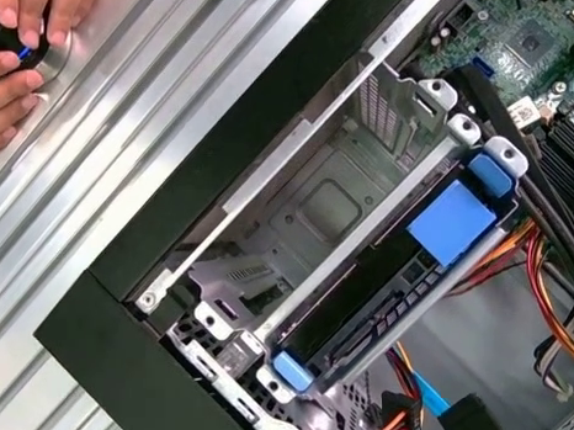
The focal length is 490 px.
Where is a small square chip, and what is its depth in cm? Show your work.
Location: (531, 43)
Edges: (517, 56), (544, 29)
Size in pixels = √((544 - 517)² + (56 - 29)²) = 38 px
True size ≈ 2.3 cm
Distance = focal length × true size / size in pixels = 490 × 2.3 / 38 = 29.7 cm
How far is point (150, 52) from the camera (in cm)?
35.4
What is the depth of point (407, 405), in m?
0.185
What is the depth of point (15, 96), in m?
0.345
